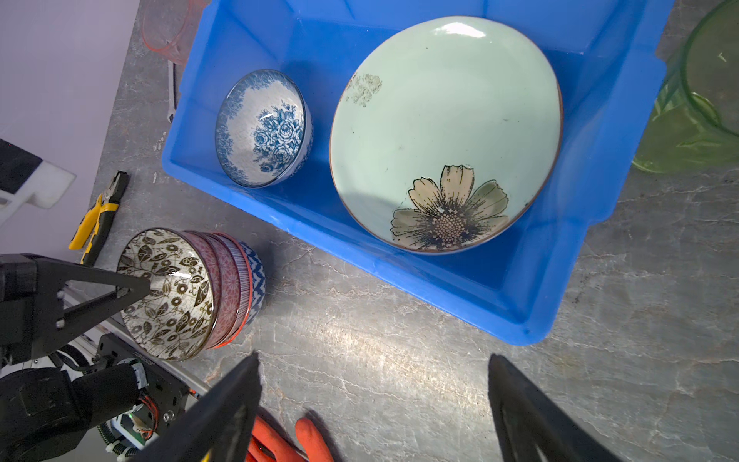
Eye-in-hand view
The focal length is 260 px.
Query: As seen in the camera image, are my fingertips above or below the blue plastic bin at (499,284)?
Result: The fingertips appear below the blue plastic bin at (499,284) in the camera image.
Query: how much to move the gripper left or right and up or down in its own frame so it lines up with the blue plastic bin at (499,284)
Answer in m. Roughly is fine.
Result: It's 0.12 m to the right and 0.07 m down in the gripper's frame.
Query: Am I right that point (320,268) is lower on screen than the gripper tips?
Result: No.
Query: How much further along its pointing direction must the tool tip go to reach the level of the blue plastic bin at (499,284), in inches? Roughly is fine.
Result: Still 5 in.
